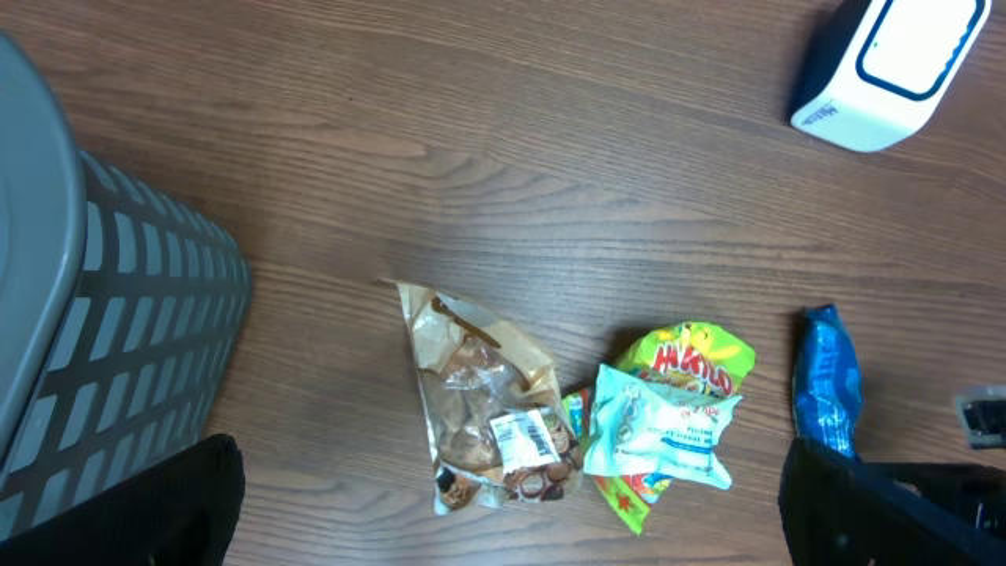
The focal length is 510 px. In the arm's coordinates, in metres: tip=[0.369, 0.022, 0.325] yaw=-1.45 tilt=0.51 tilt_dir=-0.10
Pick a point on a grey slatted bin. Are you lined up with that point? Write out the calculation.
Grey slatted bin: pixel (128, 285)
Spot straight below the gripper: (457, 344)
Error right in the picture ≈ -0.138 m
Error up in the picture ≈ 0.037 m
Picture right, in the arm's axes = (cos(yaw), sin(yaw)) = (cos(-1.45), sin(-1.45)) = (0.121, -0.993)
Picture up, in the arm's axes = (-sin(yaw), cos(yaw)) = (0.993, 0.121)
Move = error right · picture right + error up · picture up = -0.138 · (0.121, -0.993) + 0.037 · (0.993, 0.121) = (0.020, 0.142) m
Goal = tip + move = (0.369, 0.022) + (0.020, 0.142) = (0.389, 0.164) m
Distance to move = √(0.020² + 0.142²) = 0.143 m
Lined up (within 0.02 m)? 0.143 ≥ 0.02, so no
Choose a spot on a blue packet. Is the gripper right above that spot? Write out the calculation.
Blue packet: pixel (826, 376)
Spot straight below the gripper: (457, 344)
Error right in the picture ≈ 0.308 m
Error up in the picture ≈ -0.027 m
Picture right, in the arm's axes = (cos(yaw), sin(yaw)) = (cos(-1.45), sin(-1.45)) = (0.121, -0.993)
Picture up, in the arm's axes = (-sin(yaw), cos(yaw)) = (0.993, 0.121)
Move = error right · picture right + error up · picture up = 0.308 · (0.121, -0.993) + (-0.027) · (0.993, 0.121) = (0.010, -0.309) m
Goal = tip + move = (0.369, 0.022) + (0.010, -0.309) = (0.379, -0.287) m
Distance to move = √(0.010² + (-0.309)²) = 0.309 m
Lined up (within 0.02 m)? 0.309 ≥ 0.02, so no
